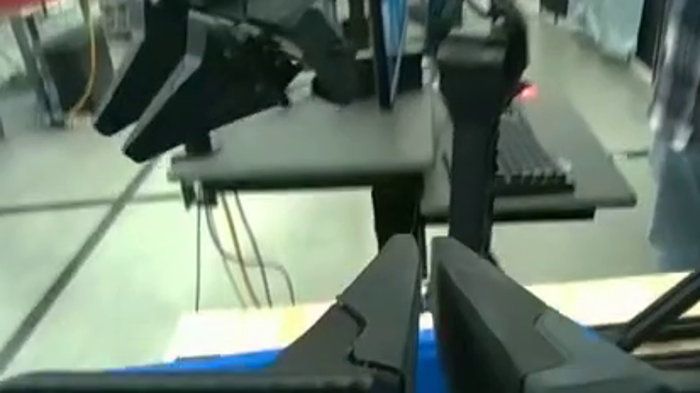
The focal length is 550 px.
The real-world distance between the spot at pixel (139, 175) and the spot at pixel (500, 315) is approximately 3508 millimetres.
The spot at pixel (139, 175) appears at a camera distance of 3336 millimetres.
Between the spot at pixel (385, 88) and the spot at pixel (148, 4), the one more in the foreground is the spot at pixel (148, 4).
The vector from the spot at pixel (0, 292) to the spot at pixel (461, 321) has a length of 2817 millimetres.
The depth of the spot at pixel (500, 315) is 71 millimetres.
